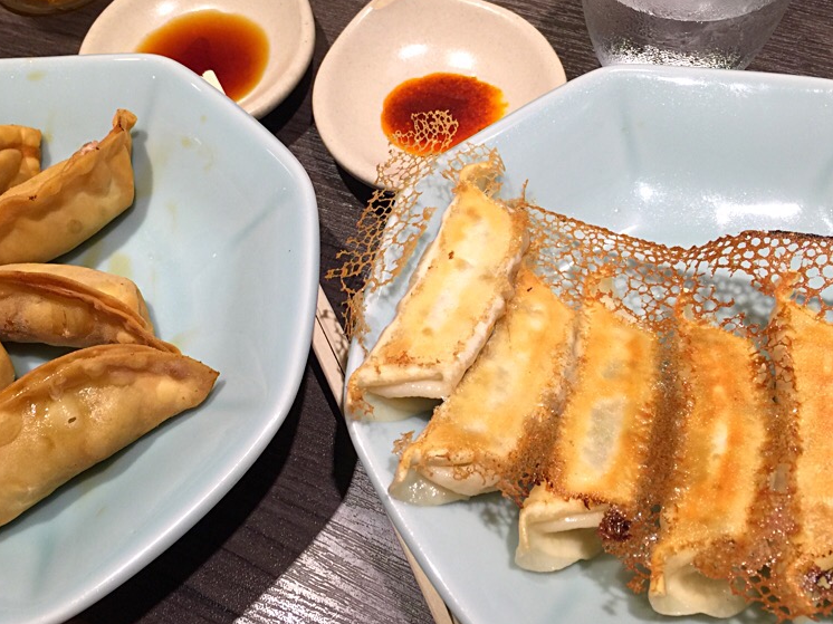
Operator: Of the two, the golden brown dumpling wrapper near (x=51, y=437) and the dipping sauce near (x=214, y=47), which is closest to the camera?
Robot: The golden brown dumpling wrapper.
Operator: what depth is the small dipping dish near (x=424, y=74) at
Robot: 17.2 in.
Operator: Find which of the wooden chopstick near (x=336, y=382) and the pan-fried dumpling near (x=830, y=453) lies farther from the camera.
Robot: The wooden chopstick.
